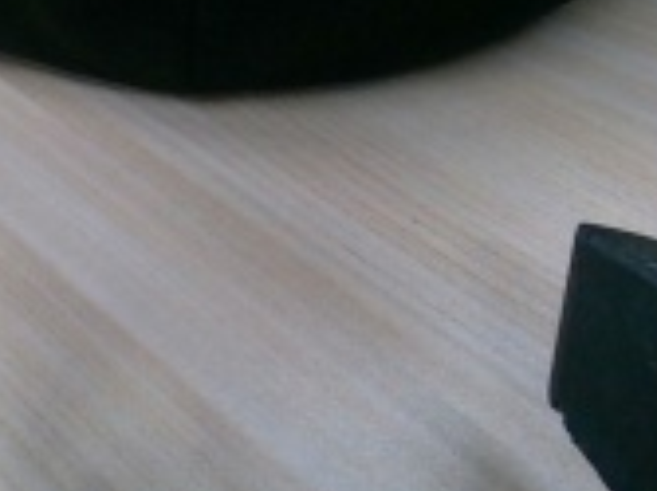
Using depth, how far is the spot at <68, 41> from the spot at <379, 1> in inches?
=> My estimate is 2.1 in.
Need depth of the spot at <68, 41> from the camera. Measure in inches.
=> It's about 5.6 in away.
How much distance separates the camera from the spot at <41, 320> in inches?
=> 5.1 in from the camera.
